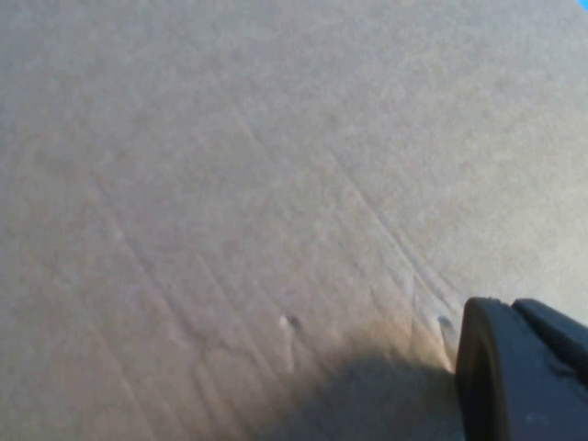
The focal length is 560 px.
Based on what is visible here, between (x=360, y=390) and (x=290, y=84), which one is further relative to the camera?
(x=290, y=84)

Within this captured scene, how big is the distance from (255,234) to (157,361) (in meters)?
0.026

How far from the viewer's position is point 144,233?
0.278ft

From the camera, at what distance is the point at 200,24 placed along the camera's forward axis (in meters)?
0.113

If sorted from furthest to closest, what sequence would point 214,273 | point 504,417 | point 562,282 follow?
point 562,282 → point 214,273 → point 504,417

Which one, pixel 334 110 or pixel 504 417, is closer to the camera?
pixel 504 417

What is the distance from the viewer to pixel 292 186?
0.326 feet

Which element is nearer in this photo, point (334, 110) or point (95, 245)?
point (95, 245)

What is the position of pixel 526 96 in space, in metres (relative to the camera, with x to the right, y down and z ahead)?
(0.057, -0.032, 0.139)

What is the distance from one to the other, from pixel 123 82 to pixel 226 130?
0.020 metres

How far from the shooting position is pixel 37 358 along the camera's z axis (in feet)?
0.233

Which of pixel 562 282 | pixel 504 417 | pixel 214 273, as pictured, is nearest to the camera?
pixel 504 417

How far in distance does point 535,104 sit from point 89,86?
0.339 ft

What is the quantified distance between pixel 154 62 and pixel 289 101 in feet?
0.086

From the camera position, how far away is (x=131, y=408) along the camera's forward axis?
0.235 ft

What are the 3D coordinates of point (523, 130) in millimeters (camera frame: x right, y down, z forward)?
(53, -22, 131)

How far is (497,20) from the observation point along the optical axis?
0.154 m

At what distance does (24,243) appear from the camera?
0.257 feet

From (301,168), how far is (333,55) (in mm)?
34

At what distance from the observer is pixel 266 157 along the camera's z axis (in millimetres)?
101

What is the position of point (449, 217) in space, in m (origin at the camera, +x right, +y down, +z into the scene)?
(0.030, -0.002, 0.109)

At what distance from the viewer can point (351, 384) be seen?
0.274 feet
